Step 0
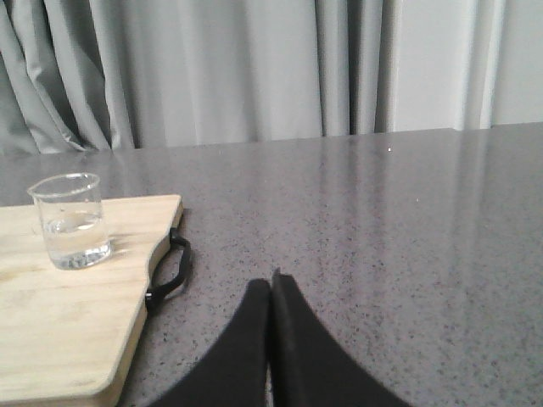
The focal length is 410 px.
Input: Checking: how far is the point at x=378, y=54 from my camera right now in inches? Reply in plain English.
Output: It's 29.2in away.
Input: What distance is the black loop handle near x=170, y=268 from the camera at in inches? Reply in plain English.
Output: The black loop handle near x=170, y=268 sits about 13.6in away.
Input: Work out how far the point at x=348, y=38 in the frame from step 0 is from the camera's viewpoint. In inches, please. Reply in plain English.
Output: The depth is 28.7in.
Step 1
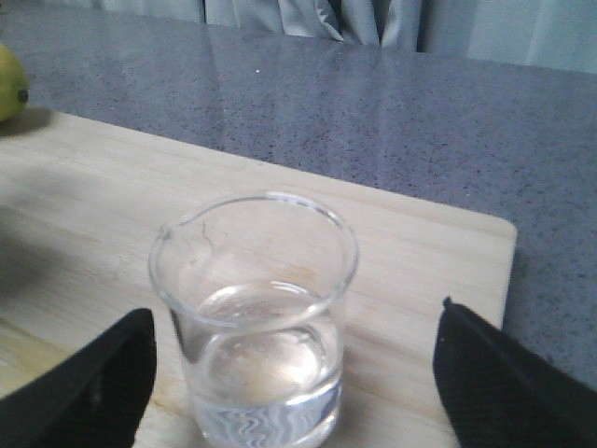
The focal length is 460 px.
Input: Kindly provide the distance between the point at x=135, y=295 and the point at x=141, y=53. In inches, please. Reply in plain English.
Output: About 15.7in apart.
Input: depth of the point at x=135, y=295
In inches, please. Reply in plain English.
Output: About 7.0in from the camera.
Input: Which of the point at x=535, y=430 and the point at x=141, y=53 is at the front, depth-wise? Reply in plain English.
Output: The point at x=535, y=430 is closer to the camera.
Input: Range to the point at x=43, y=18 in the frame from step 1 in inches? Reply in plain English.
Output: About 25.0in.
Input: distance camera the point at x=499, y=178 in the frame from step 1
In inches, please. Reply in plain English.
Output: It's 11.1in away.
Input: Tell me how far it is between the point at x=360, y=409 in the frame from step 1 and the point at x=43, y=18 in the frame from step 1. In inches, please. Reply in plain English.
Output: Looks like 27.7in.
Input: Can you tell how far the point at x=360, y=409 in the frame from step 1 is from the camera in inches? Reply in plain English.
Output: I'd estimate 5.4in.
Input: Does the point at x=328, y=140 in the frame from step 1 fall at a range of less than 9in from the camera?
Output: No
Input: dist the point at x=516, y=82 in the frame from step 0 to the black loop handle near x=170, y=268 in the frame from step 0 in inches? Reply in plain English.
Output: I'd say 28.2in.
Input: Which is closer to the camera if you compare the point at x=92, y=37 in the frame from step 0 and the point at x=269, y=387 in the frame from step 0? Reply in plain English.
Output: the point at x=269, y=387 in the frame from step 0
